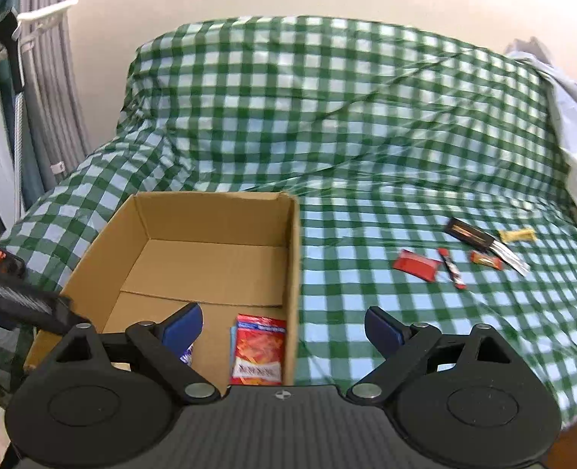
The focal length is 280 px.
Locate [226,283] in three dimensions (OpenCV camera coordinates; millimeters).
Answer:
(-93, 74, 416)

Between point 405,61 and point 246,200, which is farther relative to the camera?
point 405,61

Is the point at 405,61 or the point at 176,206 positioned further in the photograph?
the point at 405,61

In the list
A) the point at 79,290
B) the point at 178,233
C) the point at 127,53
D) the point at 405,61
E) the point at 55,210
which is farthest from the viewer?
the point at 127,53

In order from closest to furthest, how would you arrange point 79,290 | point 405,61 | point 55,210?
point 79,290 → point 55,210 → point 405,61

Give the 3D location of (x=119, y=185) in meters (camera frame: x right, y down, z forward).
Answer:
(-0.310, -0.092, 0.452)

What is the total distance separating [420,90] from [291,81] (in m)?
0.315

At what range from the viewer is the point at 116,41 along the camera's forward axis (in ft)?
2.083

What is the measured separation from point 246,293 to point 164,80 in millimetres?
558

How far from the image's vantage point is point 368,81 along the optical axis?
57.7 centimetres

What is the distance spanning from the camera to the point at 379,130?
609 millimetres

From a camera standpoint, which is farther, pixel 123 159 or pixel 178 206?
pixel 123 159

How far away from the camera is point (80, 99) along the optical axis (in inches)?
29.46

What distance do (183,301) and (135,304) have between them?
77 mm

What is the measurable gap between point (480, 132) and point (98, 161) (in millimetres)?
911

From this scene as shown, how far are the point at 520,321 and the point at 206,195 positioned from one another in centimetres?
57.9

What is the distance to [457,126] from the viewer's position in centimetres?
59.4

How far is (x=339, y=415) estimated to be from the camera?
0.159ft

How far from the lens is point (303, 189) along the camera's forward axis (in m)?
0.658

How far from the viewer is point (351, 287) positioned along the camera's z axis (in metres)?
0.449

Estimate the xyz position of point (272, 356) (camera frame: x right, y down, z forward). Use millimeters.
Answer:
(-18, 141, 306)

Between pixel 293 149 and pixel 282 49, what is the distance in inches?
9.82

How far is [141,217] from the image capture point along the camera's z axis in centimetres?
45.2
